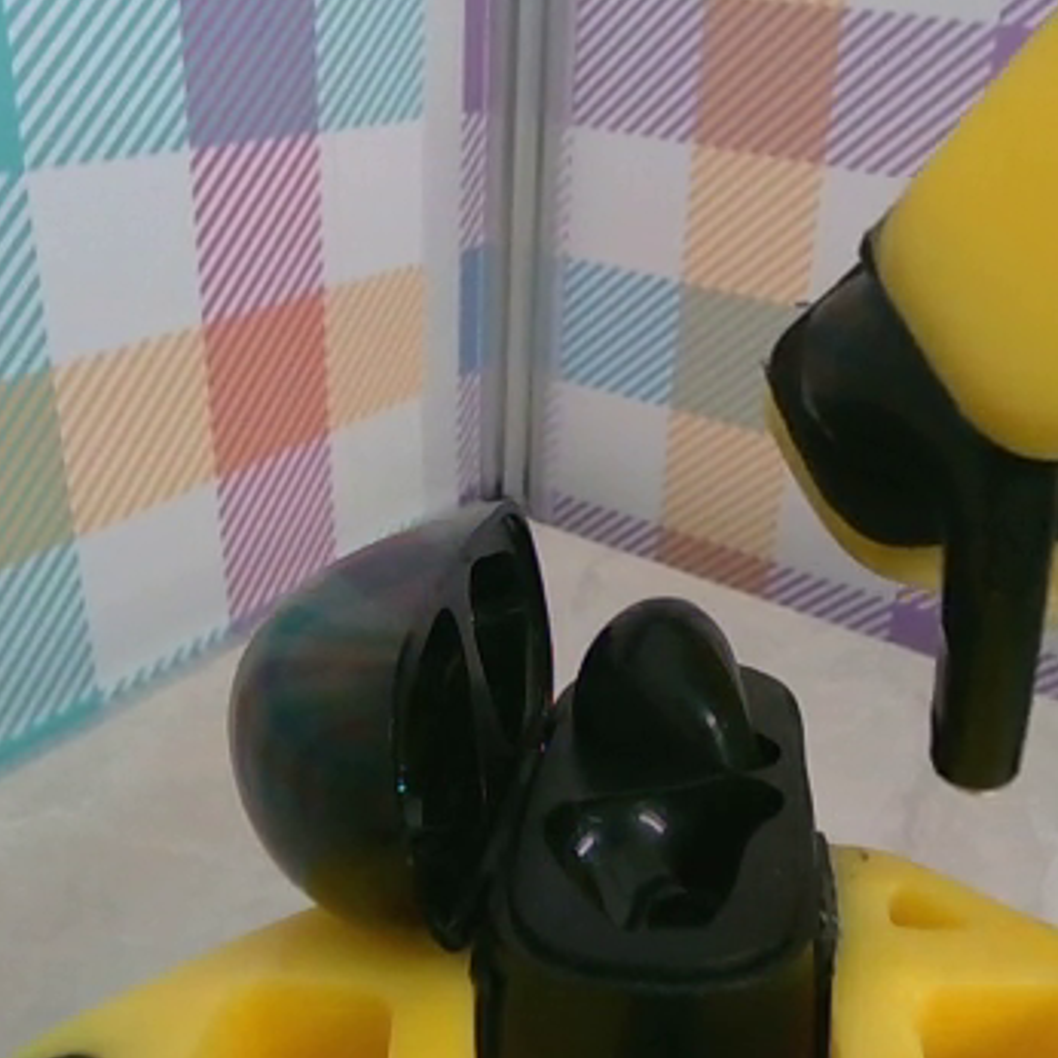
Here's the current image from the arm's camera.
1. check: width of the lid @ (392, 692) < 0.05 metres?
Yes
2. What's the camera's distance to the lid @ (392, 692)?
Somewhere near 0.078 metres.
